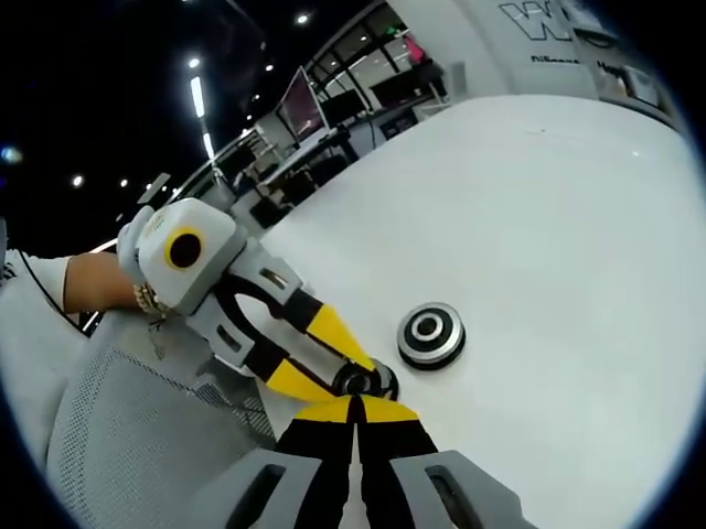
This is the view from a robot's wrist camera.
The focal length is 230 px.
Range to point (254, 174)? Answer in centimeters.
roughly 326 centimeters
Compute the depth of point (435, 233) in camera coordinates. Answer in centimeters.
roughly 22 centimeters
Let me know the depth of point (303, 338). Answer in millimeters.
roughly 215 millimeters
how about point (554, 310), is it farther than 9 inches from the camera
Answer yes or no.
no
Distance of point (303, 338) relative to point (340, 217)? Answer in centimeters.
roughly 22 centimeters
